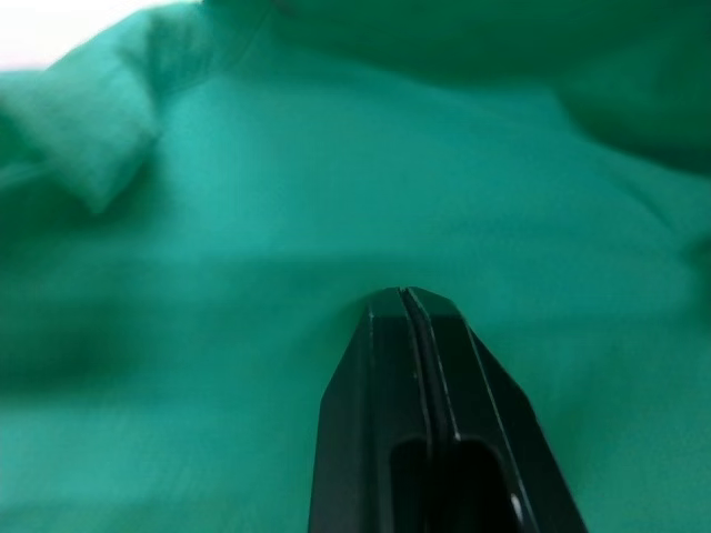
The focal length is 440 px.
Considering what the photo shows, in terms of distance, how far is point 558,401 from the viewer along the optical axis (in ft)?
0.29

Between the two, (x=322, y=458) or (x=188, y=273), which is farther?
(x=188, y=273)

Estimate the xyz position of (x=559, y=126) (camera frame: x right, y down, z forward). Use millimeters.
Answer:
(60, -41, 127)

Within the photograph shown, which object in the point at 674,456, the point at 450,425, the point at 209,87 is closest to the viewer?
the point at 450,425

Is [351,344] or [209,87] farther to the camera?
[209,87]

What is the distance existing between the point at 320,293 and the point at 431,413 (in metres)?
0.04

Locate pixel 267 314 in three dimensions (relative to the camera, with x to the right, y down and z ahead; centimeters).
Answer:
(-1.8, 1.0, 9.3)

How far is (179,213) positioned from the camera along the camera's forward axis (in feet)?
0.32

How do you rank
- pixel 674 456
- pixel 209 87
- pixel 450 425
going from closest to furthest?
pixel 450 425 → pixel 674 456 → pixel 209 87

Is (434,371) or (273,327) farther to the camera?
(273,327)

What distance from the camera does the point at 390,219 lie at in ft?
0.35

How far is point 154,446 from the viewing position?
7.9 cm

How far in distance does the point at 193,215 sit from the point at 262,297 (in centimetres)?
2.5

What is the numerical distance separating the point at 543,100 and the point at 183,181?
10.4 centimetres

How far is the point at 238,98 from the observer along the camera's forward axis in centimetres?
11.6

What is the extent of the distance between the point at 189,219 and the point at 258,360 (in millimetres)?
36

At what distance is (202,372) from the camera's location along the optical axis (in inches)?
3.42

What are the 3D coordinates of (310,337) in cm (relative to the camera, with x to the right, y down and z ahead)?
(-0.9, 1.5, 9.3)

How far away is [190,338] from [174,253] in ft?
0.06

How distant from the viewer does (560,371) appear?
92mm

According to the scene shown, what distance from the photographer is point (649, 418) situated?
0.09 meters

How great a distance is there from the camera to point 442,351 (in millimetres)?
68
